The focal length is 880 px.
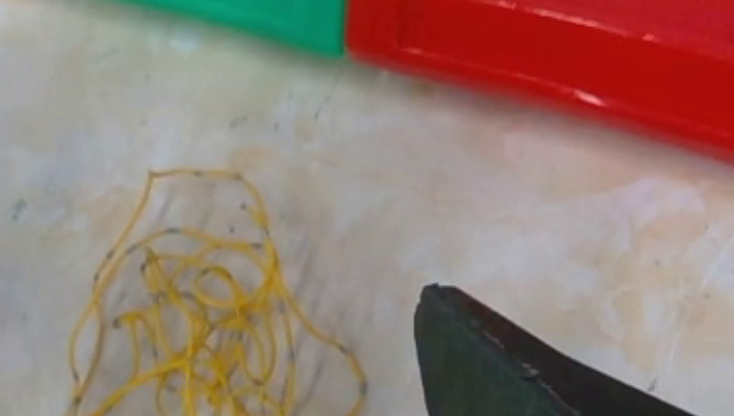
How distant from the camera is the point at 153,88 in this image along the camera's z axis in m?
0.298

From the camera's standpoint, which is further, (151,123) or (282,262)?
(151,123)

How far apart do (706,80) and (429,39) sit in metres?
0.068

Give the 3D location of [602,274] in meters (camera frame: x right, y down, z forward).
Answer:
(0.061, 0.017, 0.248)

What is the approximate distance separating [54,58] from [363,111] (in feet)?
0.400

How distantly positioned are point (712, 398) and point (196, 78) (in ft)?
0.592

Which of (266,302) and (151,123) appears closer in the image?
(266,302)

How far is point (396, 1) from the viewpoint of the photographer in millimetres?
236

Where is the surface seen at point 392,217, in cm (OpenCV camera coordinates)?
(0.6, 0.3, 26.6)

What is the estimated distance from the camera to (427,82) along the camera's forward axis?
27.7 centimetres

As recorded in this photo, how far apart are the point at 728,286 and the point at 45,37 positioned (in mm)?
240

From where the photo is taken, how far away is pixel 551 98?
0.236 meters

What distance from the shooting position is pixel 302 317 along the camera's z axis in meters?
0.261

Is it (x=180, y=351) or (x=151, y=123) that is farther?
(x=151, y=123)

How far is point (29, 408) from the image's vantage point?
10.67 inches

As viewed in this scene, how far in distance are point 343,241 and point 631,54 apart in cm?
9.6

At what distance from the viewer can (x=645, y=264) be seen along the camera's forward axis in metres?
0.247

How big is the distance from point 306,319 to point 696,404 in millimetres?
104

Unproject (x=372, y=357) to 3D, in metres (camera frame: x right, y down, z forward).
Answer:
(0.000, 0.042, 0.254)

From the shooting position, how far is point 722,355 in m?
0.236

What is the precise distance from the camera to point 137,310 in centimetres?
27.4
